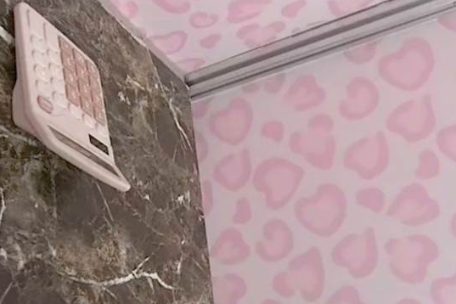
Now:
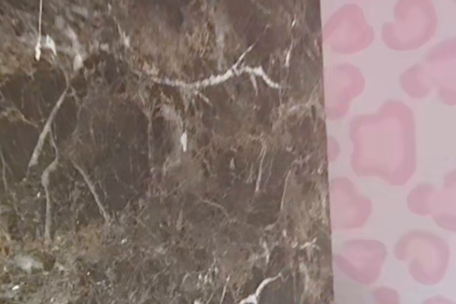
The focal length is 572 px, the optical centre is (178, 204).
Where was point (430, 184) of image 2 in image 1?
out of view
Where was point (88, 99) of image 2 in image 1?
[26, 289]
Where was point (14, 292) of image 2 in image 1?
out of view
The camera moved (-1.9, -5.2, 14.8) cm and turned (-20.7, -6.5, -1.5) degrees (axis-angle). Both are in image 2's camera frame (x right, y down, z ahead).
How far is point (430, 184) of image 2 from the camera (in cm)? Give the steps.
In image 1: out of view, so can't triangulate
Depth ≈ 64.1 cm
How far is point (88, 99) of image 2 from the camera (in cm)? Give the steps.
In image 1: (26, 289)
Lens distortion: small, but non-square pixels can throw off triangulation
Depth ≈ 29.3 cm
